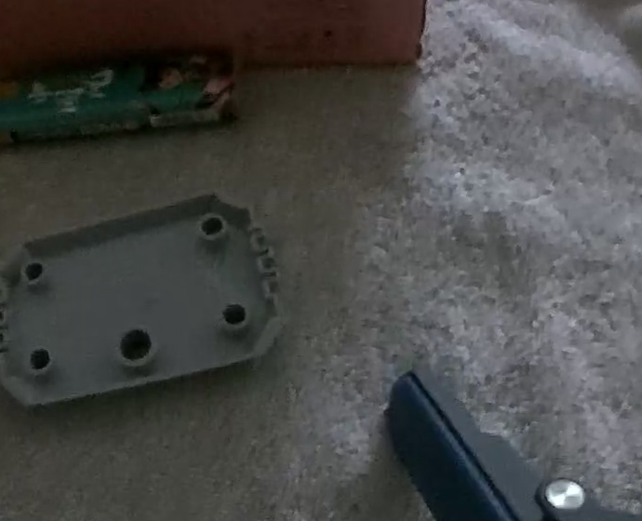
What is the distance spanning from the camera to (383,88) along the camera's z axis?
162 millimetres

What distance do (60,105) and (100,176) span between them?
2.5cm

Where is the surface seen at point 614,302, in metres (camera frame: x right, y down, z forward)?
(0.077, 0.012, 0.133)

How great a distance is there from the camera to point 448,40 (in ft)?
0.565

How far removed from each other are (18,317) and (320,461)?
0.079 m

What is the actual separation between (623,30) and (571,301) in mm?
113

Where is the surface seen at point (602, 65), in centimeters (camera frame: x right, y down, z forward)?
(9.9, -6.1, 16.9)

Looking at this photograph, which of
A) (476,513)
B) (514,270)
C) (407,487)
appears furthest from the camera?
(514,270)

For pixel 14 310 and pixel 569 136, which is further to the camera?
pixel 569 136

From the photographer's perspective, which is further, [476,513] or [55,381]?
[55,381]

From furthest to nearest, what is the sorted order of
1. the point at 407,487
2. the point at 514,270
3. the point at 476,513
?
the point at 514,270 > the point at 407,487 > the point at 476,513

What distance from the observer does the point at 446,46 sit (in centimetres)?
17.1

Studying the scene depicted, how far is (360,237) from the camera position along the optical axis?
14.0 centimetres

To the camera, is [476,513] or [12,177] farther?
[12,177]

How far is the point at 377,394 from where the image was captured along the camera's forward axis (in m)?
0.123

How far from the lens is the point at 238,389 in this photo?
12.3 cm

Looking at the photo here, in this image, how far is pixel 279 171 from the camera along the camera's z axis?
0.148 m

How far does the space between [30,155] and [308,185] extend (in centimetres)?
8.2

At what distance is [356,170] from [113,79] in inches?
2.88

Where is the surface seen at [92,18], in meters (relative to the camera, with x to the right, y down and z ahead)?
(-0.061, -0.068, 0.140)

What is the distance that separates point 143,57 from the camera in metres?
0.153

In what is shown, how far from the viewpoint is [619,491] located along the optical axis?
11.2 cm

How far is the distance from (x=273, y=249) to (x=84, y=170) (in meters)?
0.059
